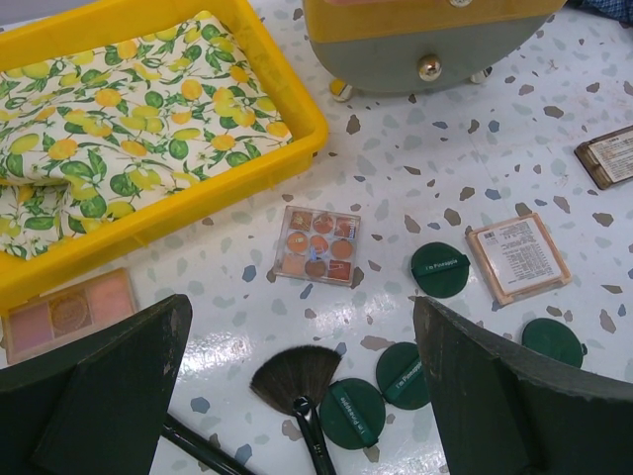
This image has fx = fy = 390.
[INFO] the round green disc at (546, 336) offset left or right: 19.9 cm right
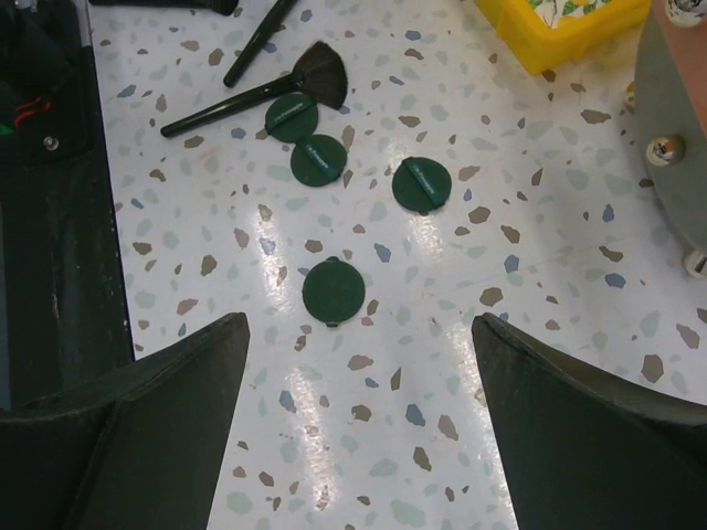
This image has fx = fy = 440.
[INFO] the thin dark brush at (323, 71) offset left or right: 3.7 cm left
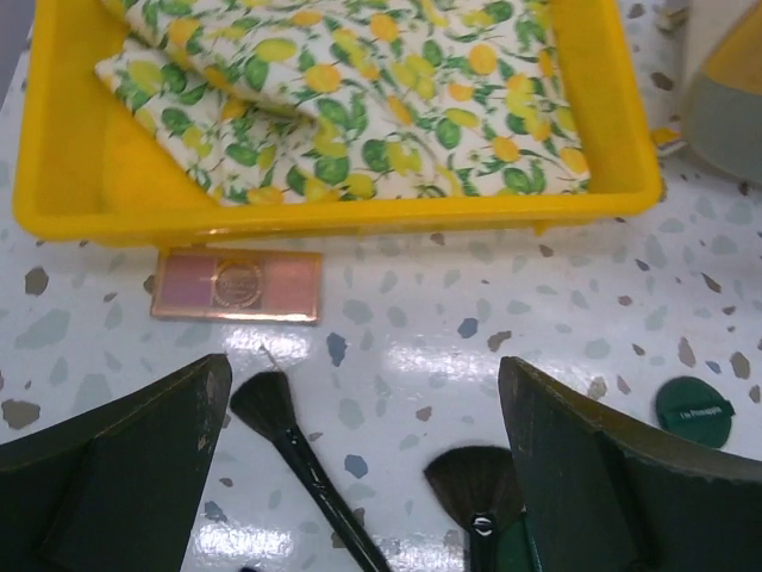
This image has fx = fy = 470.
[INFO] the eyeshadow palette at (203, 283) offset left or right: 11.1 cm left
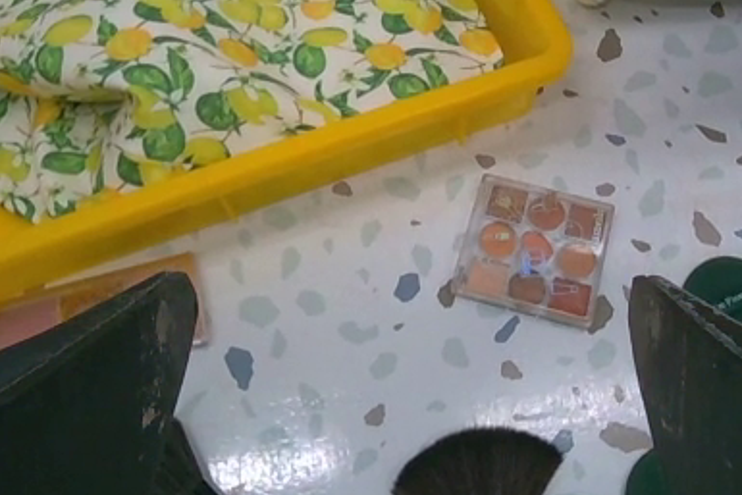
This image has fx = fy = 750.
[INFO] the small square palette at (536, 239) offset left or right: 5.2 cm right
